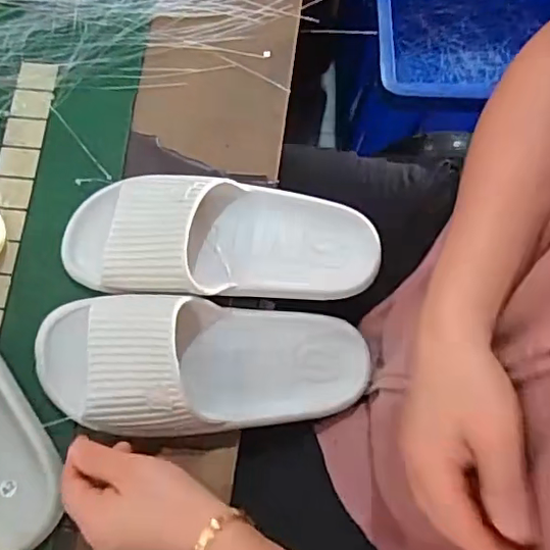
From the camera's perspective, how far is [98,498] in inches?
16.58

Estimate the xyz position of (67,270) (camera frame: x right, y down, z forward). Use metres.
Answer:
(-0.187, -0.006, 0.512)

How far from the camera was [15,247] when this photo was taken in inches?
20.73

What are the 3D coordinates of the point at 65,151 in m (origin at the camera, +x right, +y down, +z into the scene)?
(-0.204, -0.121, 0.535)

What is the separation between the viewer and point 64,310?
49.5 cm

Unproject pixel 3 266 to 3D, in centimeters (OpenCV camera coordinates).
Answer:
(-25.1, -1.0, 52.2)

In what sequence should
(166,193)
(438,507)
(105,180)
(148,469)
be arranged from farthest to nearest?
(105,180), (166,193), (148,469), (438,507)

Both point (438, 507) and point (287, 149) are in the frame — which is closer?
point (438, 507)

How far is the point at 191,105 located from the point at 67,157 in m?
0.130

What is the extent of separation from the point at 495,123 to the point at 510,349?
151 mm

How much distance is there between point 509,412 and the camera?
33.6 cm

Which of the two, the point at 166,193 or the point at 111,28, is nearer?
the point at 166,193

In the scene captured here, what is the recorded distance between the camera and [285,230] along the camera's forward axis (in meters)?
0.501

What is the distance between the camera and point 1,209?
52.6cm

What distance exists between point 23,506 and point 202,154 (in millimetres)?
331

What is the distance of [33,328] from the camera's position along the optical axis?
0.508m

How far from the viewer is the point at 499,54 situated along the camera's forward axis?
1.143m

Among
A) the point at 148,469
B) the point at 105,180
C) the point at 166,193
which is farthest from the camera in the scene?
the point at 105,180

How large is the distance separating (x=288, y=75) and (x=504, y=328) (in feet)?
1.074

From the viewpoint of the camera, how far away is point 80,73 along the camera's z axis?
1.772ft

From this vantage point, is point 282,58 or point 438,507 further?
point 282,58

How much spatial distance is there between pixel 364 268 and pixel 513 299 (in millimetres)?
152

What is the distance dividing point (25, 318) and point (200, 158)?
215mm
